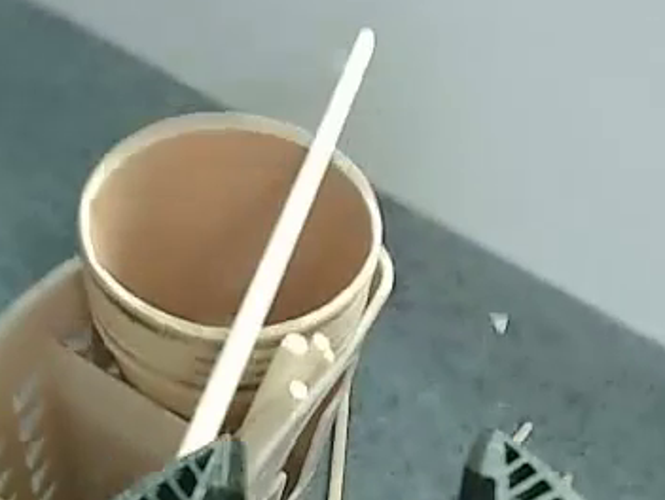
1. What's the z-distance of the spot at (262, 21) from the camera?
~49.0 centimetres
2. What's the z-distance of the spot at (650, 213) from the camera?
~42.9 centimetres
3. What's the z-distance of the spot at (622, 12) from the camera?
~38.1 centimetres
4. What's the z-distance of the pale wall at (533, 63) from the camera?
~41.7 centimetres
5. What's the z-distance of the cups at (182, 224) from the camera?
~24.6 centimetres
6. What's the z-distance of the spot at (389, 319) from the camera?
~44.5 centimetres
